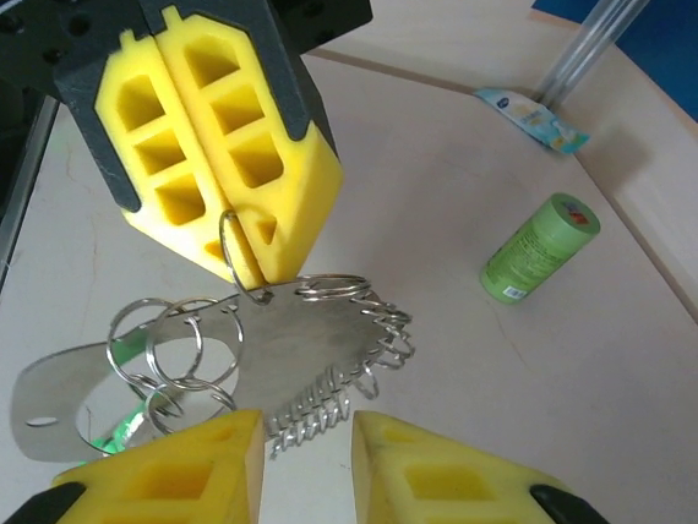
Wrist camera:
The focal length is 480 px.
(1) To get to the green cylindrical bottle in this view, which way must the shiny flat metal tag slide, left or right? Return JSON.
Solution: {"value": "right"}
(2) In camera depth, does carrying the shiny flat metal tag to the green cylindrical bottle take it farther from the lens or closer to the lens? Return JSON.
Solution: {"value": "farther"}
(3) Moving the green cylindrical bottle toward the shiny flat metal tag: up or down, as seen in the picture? Return JSON.
Solution: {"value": "down"}
